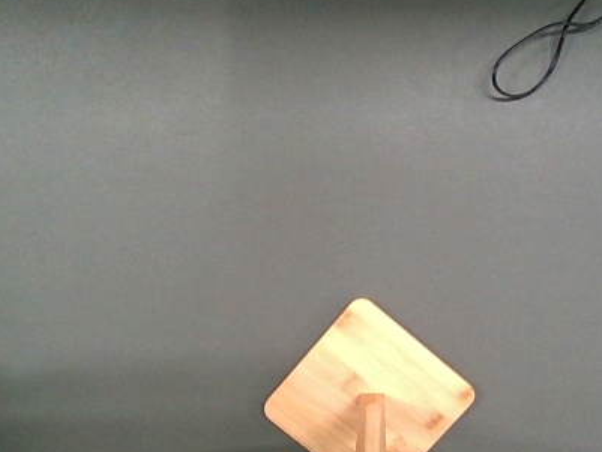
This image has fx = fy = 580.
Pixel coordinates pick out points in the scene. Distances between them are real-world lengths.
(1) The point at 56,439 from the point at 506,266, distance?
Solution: 50.6cm
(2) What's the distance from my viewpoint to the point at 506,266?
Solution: 56.3cm
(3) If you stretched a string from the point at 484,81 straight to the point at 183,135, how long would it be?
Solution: 29.6cm
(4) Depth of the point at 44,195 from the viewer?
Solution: 61.2cm
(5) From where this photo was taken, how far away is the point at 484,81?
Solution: 55.7cm
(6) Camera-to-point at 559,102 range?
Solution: 55.0cm
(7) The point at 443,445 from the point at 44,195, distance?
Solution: 48.0cm
